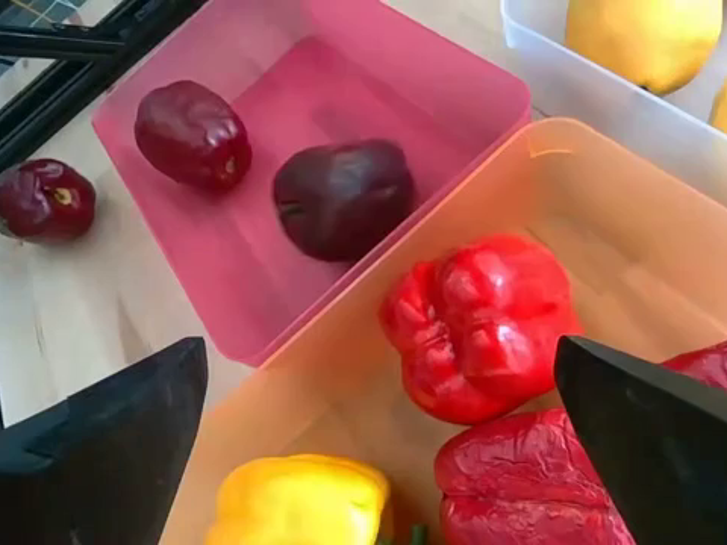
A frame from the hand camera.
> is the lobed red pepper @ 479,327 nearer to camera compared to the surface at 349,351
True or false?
true
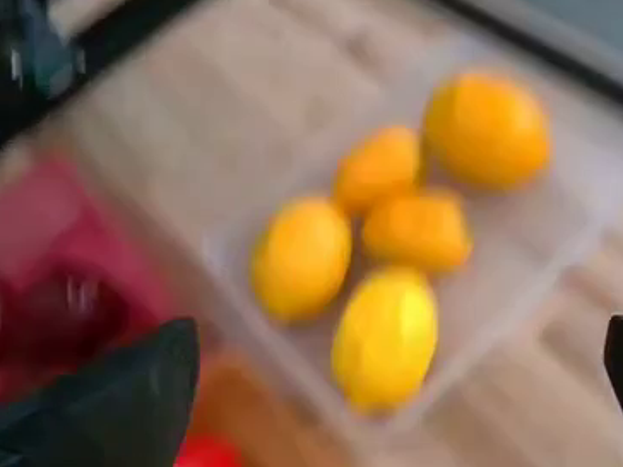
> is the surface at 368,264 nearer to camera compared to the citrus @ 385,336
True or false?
false
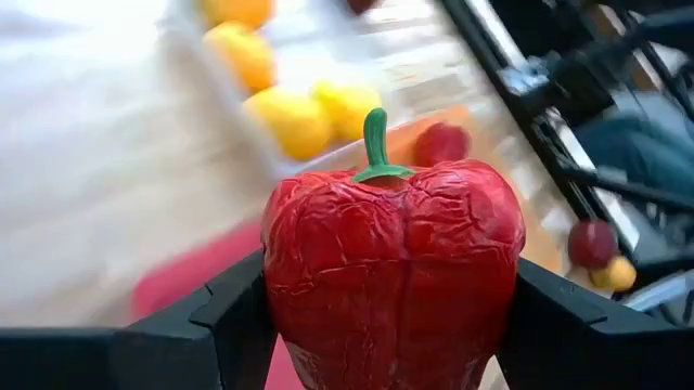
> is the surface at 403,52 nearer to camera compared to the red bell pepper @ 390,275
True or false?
false
